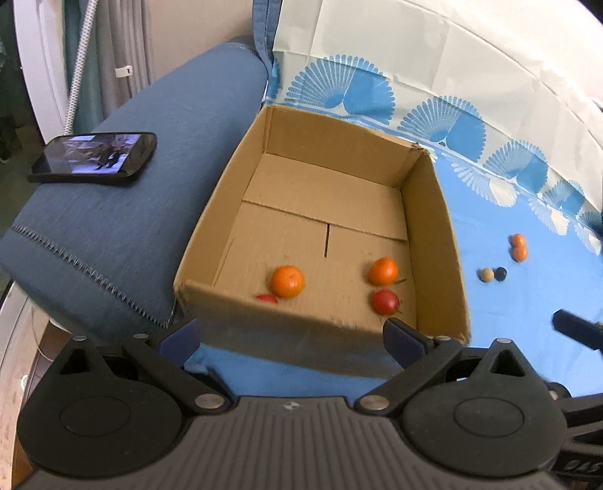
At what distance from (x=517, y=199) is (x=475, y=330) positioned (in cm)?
51.1

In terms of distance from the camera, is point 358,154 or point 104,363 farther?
point 358,154

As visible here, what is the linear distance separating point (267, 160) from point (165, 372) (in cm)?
44.4

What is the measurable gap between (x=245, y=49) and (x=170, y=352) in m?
0.687

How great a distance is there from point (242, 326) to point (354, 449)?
0.211 meters

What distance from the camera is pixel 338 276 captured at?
0.365 m

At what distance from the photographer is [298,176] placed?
0.459m

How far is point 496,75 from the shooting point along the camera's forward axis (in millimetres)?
471

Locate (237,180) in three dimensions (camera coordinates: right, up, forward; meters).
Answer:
(-0.073, 0.093, 0.352)

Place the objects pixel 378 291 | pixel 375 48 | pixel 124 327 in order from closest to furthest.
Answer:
pixel 124 327, pixel 378 291, pixel 375 48

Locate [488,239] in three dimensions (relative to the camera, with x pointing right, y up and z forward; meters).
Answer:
(0.418, 0.027, 0.496)

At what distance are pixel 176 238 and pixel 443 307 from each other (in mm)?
306

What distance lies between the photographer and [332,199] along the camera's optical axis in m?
0.444

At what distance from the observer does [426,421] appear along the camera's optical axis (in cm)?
4.9

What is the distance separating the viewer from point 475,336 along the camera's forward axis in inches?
14.34

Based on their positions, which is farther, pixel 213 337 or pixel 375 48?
pixel 375 48

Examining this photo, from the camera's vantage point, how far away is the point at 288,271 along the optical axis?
31.5 cm

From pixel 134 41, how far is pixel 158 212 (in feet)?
2.583

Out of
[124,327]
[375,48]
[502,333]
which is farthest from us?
[375,48]

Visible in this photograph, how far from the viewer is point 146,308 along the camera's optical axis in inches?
9.28

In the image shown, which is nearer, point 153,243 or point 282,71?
point 153,243

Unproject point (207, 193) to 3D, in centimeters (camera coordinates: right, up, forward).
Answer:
(-10.9, 7.4, 33.8)

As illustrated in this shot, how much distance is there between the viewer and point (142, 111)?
12.01 inches
